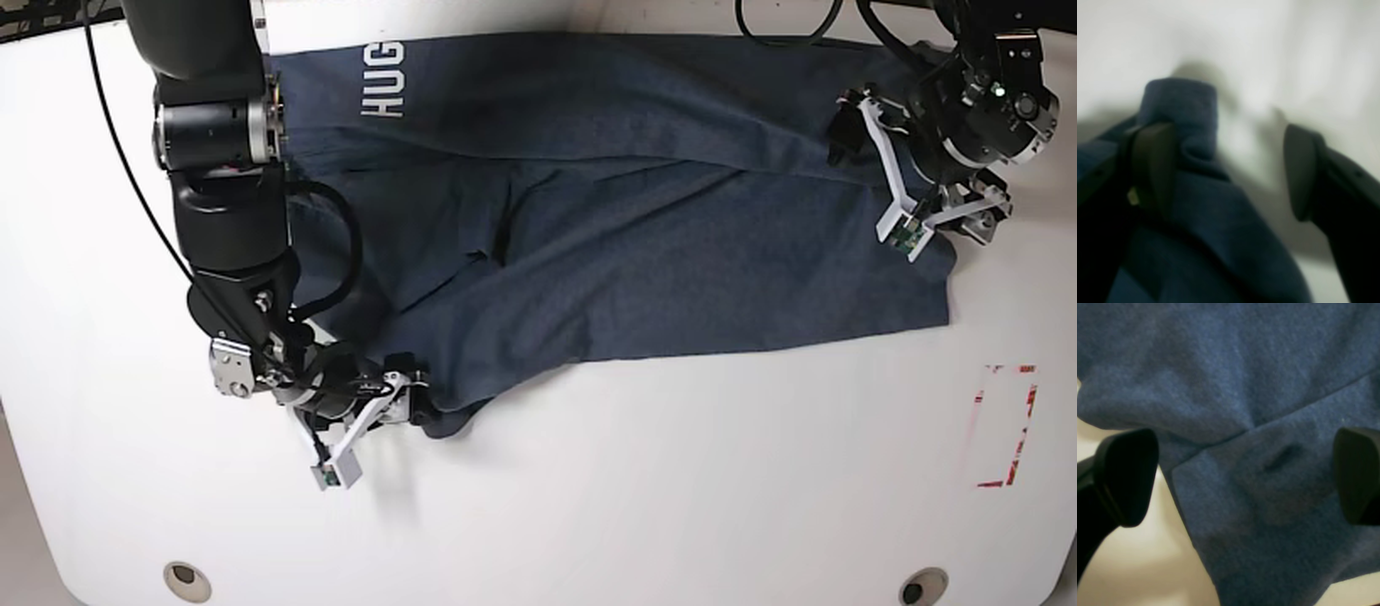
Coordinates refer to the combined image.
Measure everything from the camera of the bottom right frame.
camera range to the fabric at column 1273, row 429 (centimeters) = 14.1
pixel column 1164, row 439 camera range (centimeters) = 17.6
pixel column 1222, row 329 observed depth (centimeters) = 15.2
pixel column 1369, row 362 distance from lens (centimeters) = 13.2
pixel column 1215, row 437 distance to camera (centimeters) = 16.0
